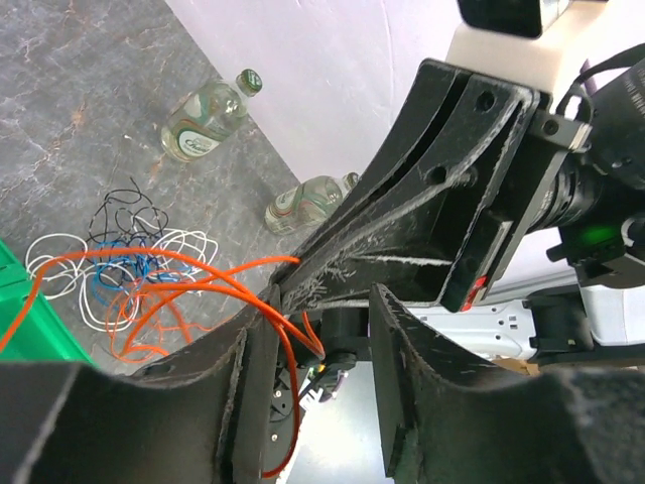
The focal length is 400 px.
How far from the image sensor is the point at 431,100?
6.46 inches

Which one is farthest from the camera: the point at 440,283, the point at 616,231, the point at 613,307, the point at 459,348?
the point at 613,307

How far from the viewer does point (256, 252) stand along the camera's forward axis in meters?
0.602

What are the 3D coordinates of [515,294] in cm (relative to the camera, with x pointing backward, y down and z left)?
(-49.7, 6.6, -23.6)

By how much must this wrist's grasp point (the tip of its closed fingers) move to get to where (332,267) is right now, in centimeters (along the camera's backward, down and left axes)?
(-1.0, -0.9, -0.4)

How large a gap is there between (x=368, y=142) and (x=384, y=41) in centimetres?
16.5

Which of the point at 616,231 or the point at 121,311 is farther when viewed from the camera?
the point at 121,311

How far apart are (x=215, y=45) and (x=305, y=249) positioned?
2.094 feet

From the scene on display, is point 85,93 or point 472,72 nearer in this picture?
point 472,72

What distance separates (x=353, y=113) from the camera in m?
0.673

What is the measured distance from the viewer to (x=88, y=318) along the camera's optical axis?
401mm

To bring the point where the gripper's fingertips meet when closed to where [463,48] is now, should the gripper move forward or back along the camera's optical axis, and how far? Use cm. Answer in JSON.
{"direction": "forward", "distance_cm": 2.0}

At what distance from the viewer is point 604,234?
0.233 metres

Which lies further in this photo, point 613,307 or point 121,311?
point 121,311

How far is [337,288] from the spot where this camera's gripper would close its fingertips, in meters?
0.019

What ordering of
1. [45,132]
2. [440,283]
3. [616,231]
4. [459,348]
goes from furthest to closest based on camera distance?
1. [45,132]
2. [616,231]
3. [440,283]
4. [459,348]

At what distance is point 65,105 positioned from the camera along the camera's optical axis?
0.448 metres

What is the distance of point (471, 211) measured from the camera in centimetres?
16.8

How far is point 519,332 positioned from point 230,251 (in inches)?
15.27

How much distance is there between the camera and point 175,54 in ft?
1.962

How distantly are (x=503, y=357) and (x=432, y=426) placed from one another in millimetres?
463

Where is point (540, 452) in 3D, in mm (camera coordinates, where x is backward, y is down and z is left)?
(-37, 20, -20)

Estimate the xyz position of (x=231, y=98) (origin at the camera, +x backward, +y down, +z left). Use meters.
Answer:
(-0.462, -0.170, 0.114)

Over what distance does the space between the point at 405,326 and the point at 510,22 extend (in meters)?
0.130

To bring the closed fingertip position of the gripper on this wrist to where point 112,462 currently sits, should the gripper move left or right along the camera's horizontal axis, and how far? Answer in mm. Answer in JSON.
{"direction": "left", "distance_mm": 20}

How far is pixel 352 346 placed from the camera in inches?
19.21

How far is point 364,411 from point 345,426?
5.8 centimetres
